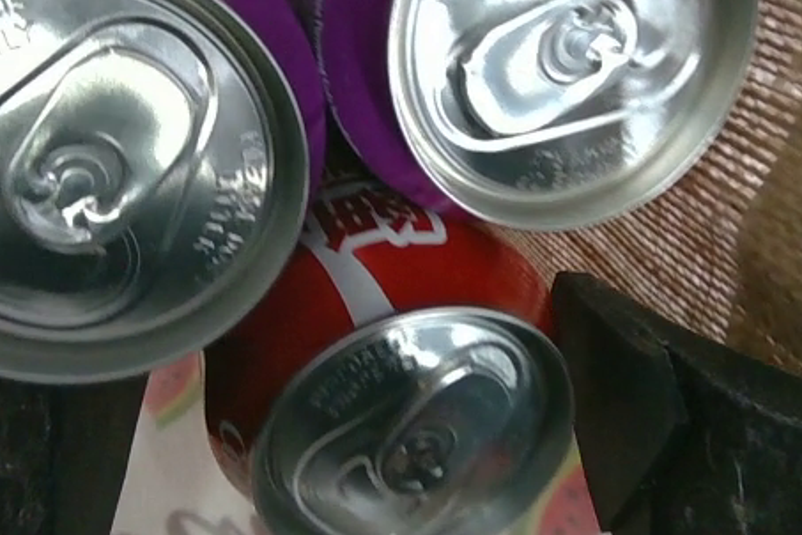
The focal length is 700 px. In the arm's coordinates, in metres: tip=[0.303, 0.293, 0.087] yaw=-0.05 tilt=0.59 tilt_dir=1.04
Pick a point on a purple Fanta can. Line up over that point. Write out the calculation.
Purple Fanta can: pixel (69, 96)
Where the gripper would land: (353, 283)
Gap right in the image ≈ -0.045 m
Gap up in the image ≈ 0.054 m
Image right, in the arm's axes = (cos(yaw), sin(yaw)) = (cos(-0.05), sin(-0.05)) = (0.999, -0.050)
Image up, in the arm's axes = (-sin(yaw), cos(yaw)) = (0.050, 0.999)
Move = gap right * image right + gap up * image up = -0.045 * (0.999, -0.050) + 0.054 * (0.050, 0.999) = (-0.042, 0.056) m
Goal = tip + move = (0.303, 0.293) + (-0.042, 0.056) = (0.261, 0.349) m
Length of the move = sqrt((-0.042)^2 + 0.056^2) = 0.070 m
Lined up before moving (within 0.02 m)? 0.070 >= 0.02, so no
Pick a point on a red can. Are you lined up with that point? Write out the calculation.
Red can: pixel (388, 279)
Where the gripper would land: (353, 283)
Gap right in the image ≈ -0.006 m (as if seen from straight overhead; perspective puts the point's pixel right of the landing spot)
Gap up in the image ≈ 0.023 m
Image right, in the arm's axes = (cos(yaw), sin(yaw)) = (cos(-0.05), sin(-0.05)) = (0.999, -0.050)
Image up, in the arm's axes = (-sin(yaw), cos(yaw)) = (0.050, 0.999)
Move = gap right * image right + gap up * image up = -0.006 * (0.999, -0.050) + 0.023 * (0.050, 0.999) = (-0.005, 0.023) m
Goal = tip + move = (0.303, 0.293) + (-0.005, 0.023) = (0.298, 0.316) m
Length of the move = sqrt((-0.005)^2 + 0.023^2) = 0.024 m
Lined up (within 0.02 m)? 0.024 >= 0.02, so no
